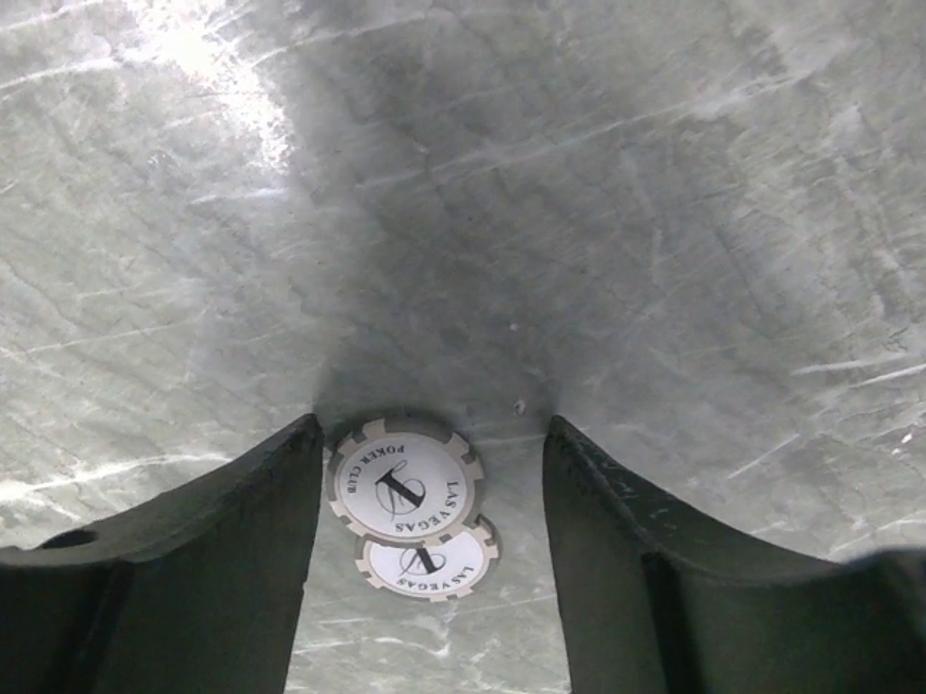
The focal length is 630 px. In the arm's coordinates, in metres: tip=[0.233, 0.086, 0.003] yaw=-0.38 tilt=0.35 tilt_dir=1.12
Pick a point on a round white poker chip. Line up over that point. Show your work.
Round white poker chip: at (407, 476)
Where the gripper would land: (432, 424)
Error right in the image ≈ -0.006 m
Error up in the image ≈ -0.014 m
Image right, in the arm's axes = (cos(yaw), sin(yaw)) = (cos(-0.38), sin(-0.38)) = (0.929, -0.371)
Image up, in the arm's axes = (-sin(yaw), cos(yaw)) = (0.371, 0.929)
Move = error right · image right + error up · image up = -0.006 · (0.929, -0.371) + (-0.014) · (0.371, 0.929) = (-0.011, -0.011) m
New position = tip + move = (0.233, 0.086) + (-0.011, -0.011) = (0.222, 0.075) m
Length of the move = √((-0.011)² + (-0.011)²) = 0.016 m
Lined up already (within 0.02 m)? 0.016 < 0.02, so yes
